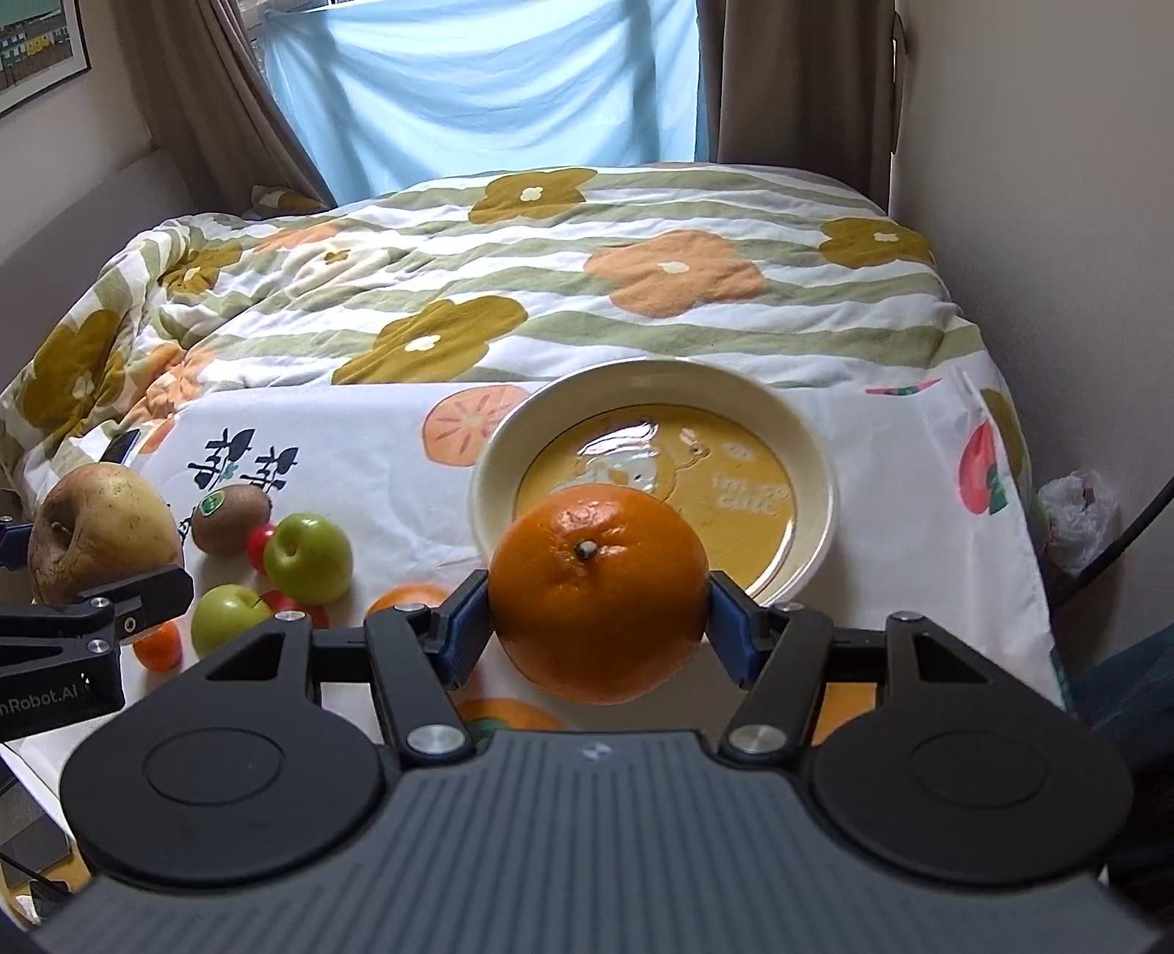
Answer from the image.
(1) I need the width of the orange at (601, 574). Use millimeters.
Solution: The orange at (601, 574): about 49 mm.
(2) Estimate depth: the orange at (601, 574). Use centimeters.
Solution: Its depth is about 11.1 cm.
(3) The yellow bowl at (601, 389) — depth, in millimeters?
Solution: About 354 mm.
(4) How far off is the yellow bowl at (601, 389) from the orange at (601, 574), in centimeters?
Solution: About 25.1 cm, straight-line.
